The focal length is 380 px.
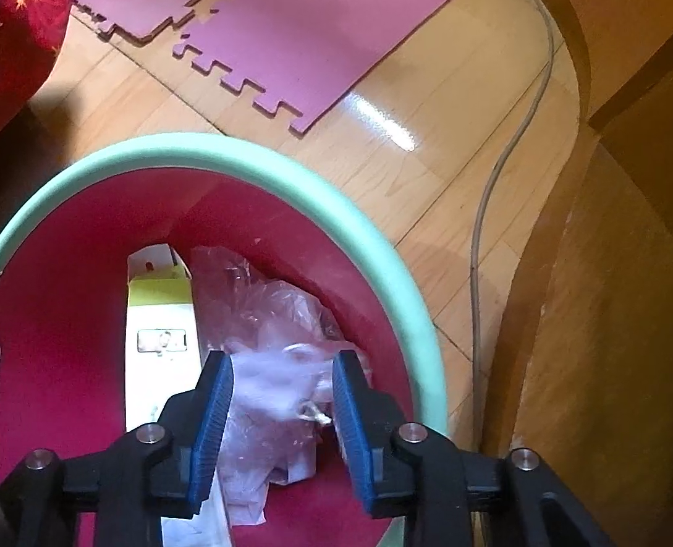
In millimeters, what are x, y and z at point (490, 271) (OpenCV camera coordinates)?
(170, -2, 395)

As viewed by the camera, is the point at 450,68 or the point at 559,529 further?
the point at 450,68

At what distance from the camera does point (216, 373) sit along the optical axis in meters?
0.105

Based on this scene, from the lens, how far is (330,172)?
1.330 feet

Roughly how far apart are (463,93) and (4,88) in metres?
0.517

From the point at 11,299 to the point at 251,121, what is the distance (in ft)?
1.089

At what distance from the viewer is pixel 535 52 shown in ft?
1.405

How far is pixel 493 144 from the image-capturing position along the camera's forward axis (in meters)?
0.411

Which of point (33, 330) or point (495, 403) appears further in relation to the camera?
point (495, 403)

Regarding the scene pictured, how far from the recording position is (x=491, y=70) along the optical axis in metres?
0.423

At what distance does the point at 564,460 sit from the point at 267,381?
0.258m

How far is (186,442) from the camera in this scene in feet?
0.251

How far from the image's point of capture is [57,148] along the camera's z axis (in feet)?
1.339

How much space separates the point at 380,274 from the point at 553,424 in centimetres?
23.9

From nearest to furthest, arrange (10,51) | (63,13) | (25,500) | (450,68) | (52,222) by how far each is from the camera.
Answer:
(25,500)
(52,222)
(10,51)
(63,13)
(450,68)

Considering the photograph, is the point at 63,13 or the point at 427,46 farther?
the point at 427,46

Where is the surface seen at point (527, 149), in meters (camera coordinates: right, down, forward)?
(0.240, -0.148, 0.411)

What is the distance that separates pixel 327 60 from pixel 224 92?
0.135 m

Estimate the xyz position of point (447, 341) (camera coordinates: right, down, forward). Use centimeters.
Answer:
(11.8, 7.1, 38.7)

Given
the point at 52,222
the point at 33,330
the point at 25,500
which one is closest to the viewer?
the point at 25,500

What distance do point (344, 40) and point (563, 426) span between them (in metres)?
0.484

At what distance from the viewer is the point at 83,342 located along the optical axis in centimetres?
21.1

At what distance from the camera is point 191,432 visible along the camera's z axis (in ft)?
0.262
